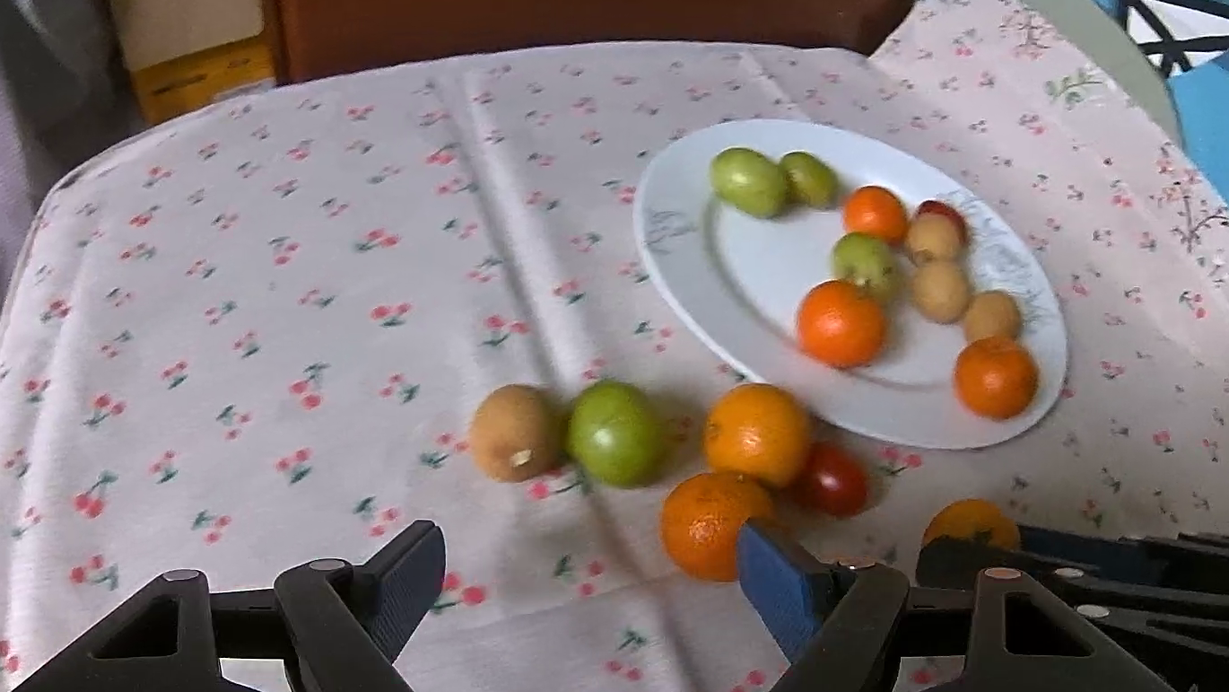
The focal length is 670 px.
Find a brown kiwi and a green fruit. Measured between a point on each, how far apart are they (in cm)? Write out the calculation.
Brown kiwi: pixel (514, 437), depth ≈ 18.3 cm
Green fruit: pixel (614, 429), depth ≈ 18.6 cm
Difference in the image plane ≈ 2.8 cm
Depth difference = 18.6 - 18.3 = 0.3 cm
Total distance = √(difference in the image plane² + depth difference²) = √(2.8² + 0.3²) = 2.8 cm
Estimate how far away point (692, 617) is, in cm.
17.4
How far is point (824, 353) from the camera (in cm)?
22.3
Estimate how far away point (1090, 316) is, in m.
0.281
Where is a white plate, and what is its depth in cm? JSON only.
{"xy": [734, 275], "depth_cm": 26.0}
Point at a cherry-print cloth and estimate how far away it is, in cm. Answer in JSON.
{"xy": [260, 315], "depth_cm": 23.3}
